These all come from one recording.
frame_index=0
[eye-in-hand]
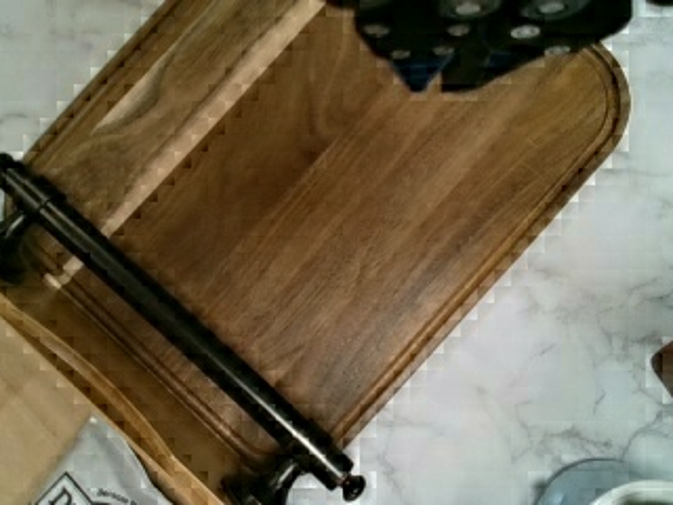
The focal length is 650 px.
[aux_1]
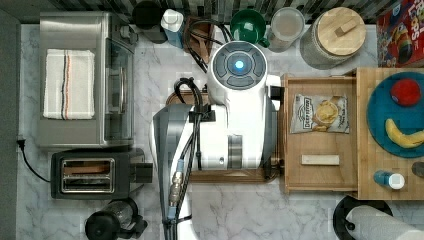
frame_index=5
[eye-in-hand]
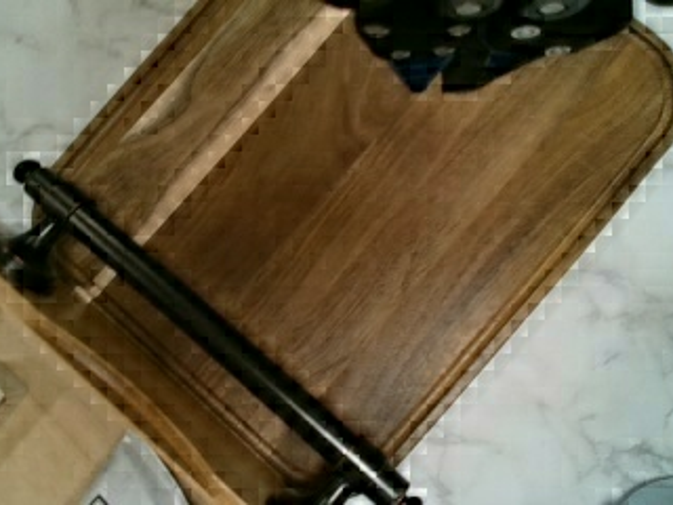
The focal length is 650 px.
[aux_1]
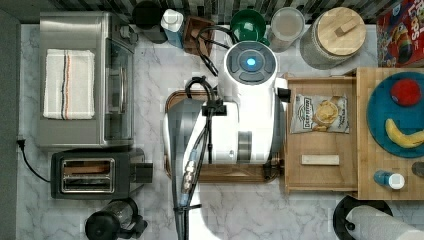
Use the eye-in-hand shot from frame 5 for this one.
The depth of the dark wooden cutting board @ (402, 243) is 43.6cm.
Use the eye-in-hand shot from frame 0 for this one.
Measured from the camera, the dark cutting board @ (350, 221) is 46.2cm away.
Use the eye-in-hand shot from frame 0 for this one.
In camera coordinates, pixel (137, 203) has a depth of 46.8cm.
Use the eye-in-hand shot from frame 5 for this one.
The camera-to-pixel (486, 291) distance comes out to 42.6cm.
